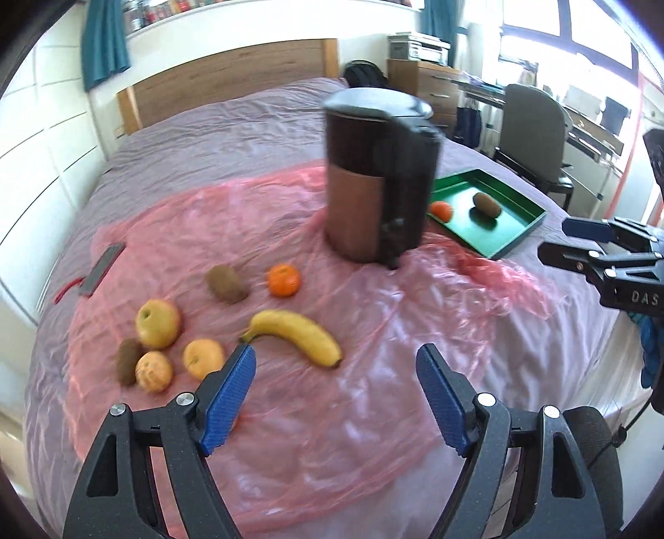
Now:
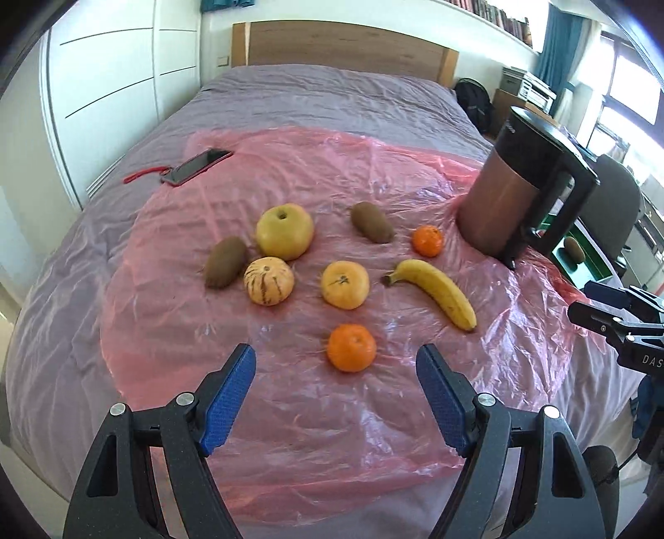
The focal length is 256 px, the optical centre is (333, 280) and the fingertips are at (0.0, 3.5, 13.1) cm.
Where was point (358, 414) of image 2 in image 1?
[232, 470]
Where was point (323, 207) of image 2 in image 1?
[184, 286]
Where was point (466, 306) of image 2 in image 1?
[321, 342]
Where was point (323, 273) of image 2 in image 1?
[183, 356]
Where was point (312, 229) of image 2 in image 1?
[176, 313]
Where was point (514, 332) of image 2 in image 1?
[391, 349]
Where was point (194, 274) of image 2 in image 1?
[112, 378]
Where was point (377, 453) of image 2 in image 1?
[250, 500]
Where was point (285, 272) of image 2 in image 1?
[157, 364]
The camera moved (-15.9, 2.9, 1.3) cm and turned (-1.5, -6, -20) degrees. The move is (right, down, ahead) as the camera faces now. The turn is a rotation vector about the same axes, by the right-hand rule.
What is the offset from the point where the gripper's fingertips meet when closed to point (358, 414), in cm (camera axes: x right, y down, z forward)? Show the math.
Match in image 1: (232, 470)
Lens distortion: too large to triangulate
Estimated depth ≈ 19.1 cm
Right of the camera ≈ 2.1 cm
Down from the camera ≈ 11.1 cm
From the fingertips = (right, down, depth) − fingertips = (2.1, 11.1, 19.1) − (0.0, 3.5, 13.1) = (2.1, 7.6, 6.0) cm
Between the fingers? no
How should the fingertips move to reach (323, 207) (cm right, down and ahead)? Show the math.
Match in image 1: (184, 286)
Lens distortion: too large to triangulate
Estimated depth ≈ 34.8 cm
Right of the camera ≈ -1.4 cm
Down from the camera ≈ -10.2 cm
From the fingertips = (right, down, depth) − fingertips = (-1.4, -10.2, 34.8) − (0.0, 3.5, 13.1) = (-1.4, -13.7, 21.7) cm
Between the fingers? no
